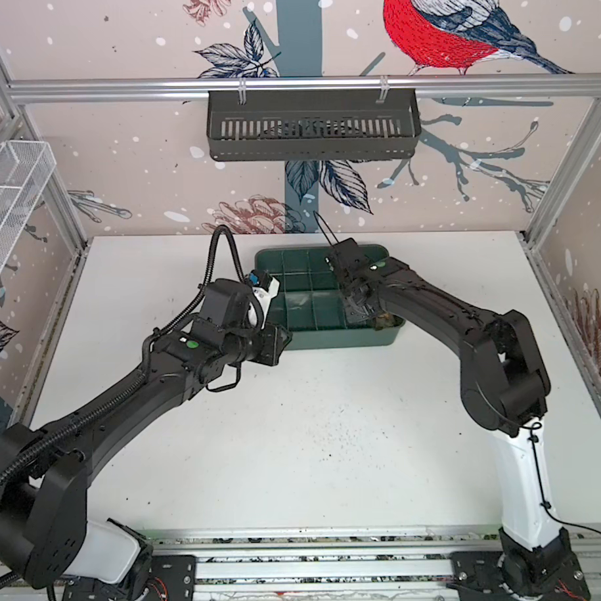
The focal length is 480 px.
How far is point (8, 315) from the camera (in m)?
0.982
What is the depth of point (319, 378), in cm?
97.8
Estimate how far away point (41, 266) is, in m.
1.114
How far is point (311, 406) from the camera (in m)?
0.935
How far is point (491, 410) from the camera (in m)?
0.569
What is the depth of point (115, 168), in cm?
110.4
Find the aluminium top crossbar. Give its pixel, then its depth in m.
(366, 88), 0.922 m
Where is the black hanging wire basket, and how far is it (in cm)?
(250, 131), 106.8 cm
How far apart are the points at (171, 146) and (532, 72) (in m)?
0.758
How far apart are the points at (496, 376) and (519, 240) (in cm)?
78.7
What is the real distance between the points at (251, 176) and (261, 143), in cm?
10.3
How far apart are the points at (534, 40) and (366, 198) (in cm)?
46.6
